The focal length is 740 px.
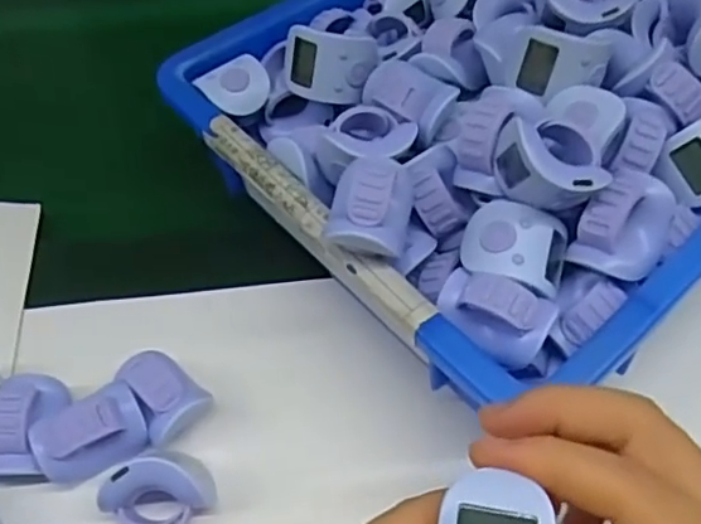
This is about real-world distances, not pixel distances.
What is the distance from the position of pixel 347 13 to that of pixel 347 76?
7.7cm

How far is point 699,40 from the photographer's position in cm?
31.2

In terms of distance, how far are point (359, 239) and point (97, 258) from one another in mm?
1348

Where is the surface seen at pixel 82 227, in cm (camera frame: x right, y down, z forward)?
(-53.8, -7.0, 149.1)

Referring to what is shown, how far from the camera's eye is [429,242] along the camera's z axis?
0.303 metres

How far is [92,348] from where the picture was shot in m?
0.449

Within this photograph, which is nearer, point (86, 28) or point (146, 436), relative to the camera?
point (146, 436)

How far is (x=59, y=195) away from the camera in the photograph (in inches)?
57.90

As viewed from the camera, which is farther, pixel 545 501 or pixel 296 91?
pixel 296 91

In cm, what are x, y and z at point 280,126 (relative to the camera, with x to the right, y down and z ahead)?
(-3.4, -6.6, 35.9)

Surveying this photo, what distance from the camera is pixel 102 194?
1.492 m

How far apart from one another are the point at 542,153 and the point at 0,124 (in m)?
1.387

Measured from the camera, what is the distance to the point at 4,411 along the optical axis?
0.944 ft

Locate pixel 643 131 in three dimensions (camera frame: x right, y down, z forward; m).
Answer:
(0.116, -0.052, 0.295)

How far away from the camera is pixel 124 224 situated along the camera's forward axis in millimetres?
1517

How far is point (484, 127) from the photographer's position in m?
0.282

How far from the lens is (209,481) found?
11.70 inches

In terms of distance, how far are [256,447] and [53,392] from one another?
0.286 feet

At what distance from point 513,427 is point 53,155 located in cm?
140.3

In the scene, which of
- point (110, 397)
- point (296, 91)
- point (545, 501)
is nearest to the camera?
point (545, 501)

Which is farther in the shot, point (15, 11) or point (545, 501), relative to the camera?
point (15, 11)

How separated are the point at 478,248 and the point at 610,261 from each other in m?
0.048

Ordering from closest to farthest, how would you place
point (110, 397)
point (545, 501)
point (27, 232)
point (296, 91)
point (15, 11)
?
point (545, 501) < point (110, 397) < point (296, 91) < point (27, 232) < point (15, 11)
